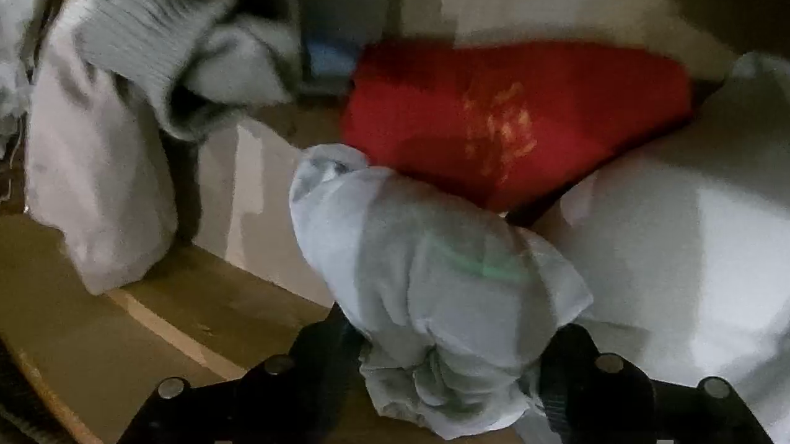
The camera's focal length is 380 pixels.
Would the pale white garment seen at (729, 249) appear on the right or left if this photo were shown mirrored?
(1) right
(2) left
(2)
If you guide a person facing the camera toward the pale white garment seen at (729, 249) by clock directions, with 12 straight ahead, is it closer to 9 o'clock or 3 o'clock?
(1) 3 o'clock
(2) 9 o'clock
(2)
